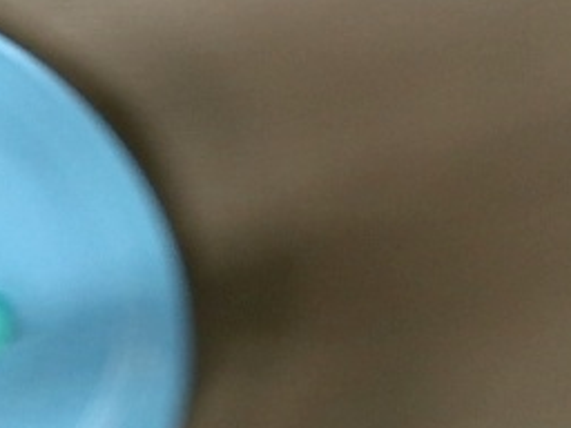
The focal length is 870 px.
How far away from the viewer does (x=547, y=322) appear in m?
0.267

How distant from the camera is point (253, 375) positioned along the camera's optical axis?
0.877 feet

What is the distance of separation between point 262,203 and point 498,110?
7.1 cm

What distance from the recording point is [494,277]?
0.262 metres

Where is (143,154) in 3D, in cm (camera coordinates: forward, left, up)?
(24.5, 4.1, 1.7)

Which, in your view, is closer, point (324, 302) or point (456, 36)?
point (456, 36)

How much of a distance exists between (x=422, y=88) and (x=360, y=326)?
2.89 inches

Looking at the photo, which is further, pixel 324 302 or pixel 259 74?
pixel 324 302

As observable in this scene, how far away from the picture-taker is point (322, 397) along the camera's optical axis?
0.887 feet

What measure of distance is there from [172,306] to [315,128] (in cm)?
6.4

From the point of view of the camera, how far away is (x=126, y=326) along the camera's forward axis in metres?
0.248

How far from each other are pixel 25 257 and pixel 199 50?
0.256ft

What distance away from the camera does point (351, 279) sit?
0.852 ft

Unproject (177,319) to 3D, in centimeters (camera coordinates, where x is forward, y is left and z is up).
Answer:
(23.5, 3.0, -2.9)

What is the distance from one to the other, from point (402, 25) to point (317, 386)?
111mm

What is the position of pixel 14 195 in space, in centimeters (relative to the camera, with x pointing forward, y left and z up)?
(24.0, 7.7, 0.5)

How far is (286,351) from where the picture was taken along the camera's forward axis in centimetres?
26.5

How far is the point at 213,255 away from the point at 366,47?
0.244 feet

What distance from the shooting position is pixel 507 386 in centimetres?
27.2

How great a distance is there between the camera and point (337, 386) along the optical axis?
27.0 centimetres

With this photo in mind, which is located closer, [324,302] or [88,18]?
[88,18]
